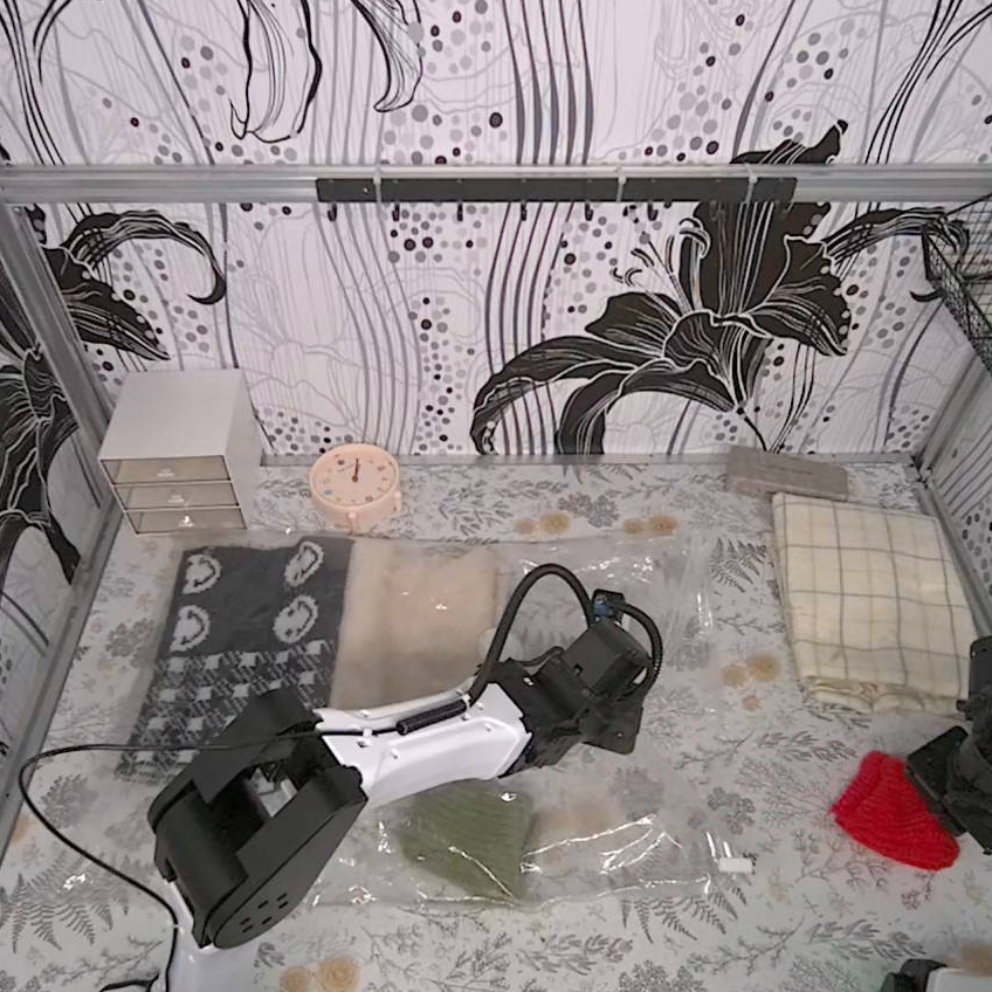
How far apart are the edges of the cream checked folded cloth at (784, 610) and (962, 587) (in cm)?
22.7
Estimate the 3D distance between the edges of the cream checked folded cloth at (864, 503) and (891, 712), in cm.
27.2
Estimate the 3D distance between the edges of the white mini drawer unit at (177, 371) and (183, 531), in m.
0.215
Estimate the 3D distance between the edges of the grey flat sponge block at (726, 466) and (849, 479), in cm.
17.0
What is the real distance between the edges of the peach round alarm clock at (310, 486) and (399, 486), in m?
0.122
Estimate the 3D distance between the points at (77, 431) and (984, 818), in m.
1.157
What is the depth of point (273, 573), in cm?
105.6
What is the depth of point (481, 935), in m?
0.831
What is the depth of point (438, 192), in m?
0.926
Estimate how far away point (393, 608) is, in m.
1.041
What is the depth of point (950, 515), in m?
1.229
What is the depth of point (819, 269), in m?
1.053
